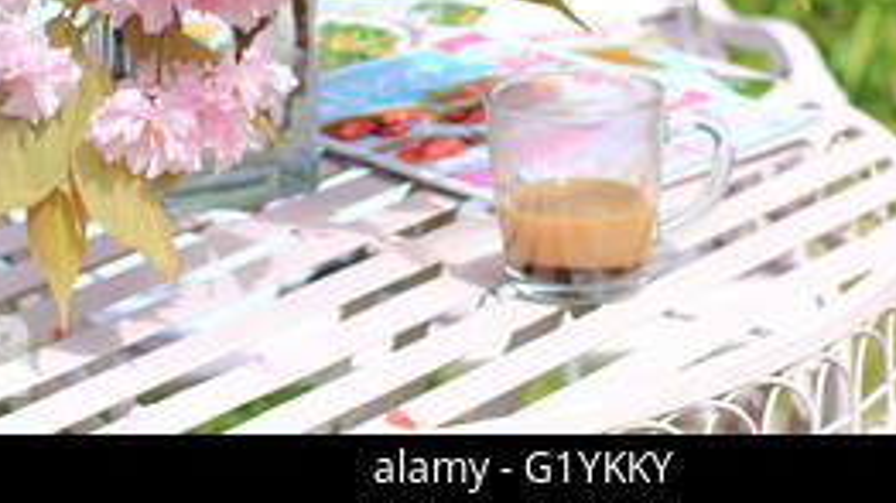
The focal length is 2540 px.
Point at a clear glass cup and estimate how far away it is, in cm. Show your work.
Position in the image: (589, 183)
Edge pixels: (586, 70), (593, 302)
Size in pixels = √((593 - 586)² + (302 - 70)²) = 232 px
True size ≈ 8.6 cm
Distance from the camera = focal length × true size / size in pixels = 2540 × 8.6 / 232 = 94.2 cm
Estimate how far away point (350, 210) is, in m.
1.026
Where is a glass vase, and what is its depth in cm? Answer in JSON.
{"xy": [295, 111], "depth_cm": 102.9}
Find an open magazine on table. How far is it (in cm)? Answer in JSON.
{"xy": [394, 83], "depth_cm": 117.7}
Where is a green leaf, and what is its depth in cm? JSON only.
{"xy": [25, 145], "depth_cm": 85.7}
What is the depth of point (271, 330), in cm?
93.1
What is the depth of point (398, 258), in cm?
98.3
